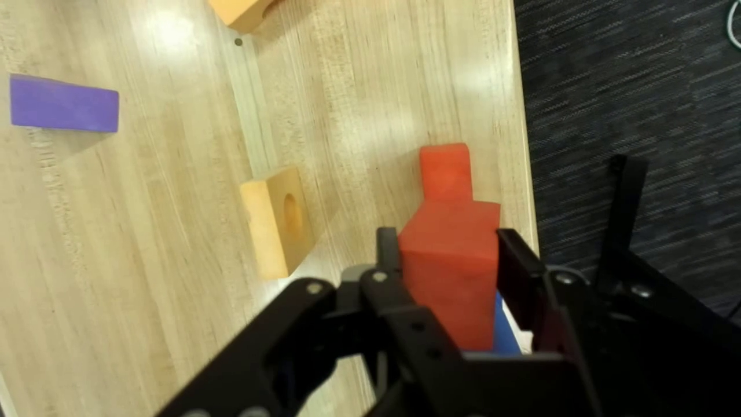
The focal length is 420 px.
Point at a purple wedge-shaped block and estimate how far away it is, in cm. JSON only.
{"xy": [63, 104], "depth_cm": 35.4}
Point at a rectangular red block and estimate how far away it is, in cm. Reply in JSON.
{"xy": [451, 289], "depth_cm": 15.3}
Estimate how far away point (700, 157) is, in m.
1.233
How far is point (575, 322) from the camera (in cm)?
9.6
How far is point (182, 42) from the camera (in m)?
0.364
